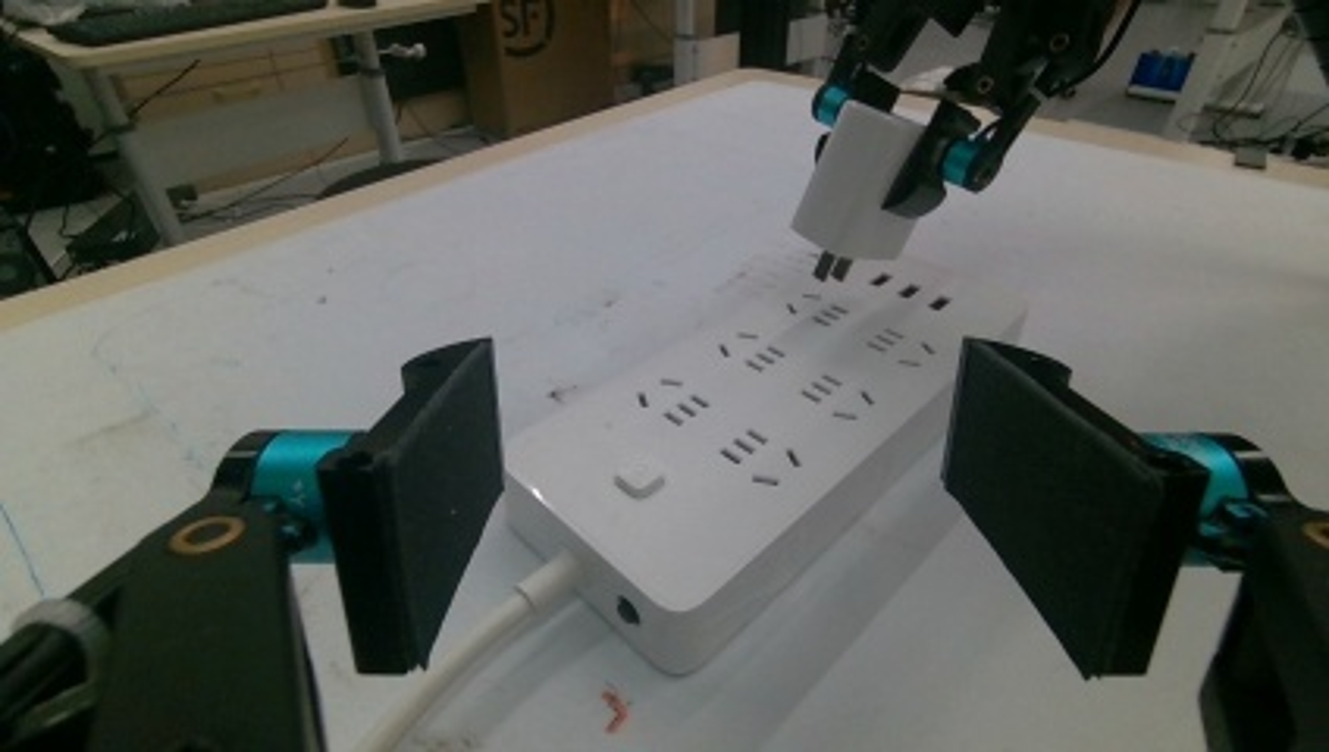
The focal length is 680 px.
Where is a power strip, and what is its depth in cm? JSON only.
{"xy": [706, 468], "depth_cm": 21.0}
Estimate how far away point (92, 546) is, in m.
0.23
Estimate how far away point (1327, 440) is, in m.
0.26
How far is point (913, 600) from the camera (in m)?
0.21
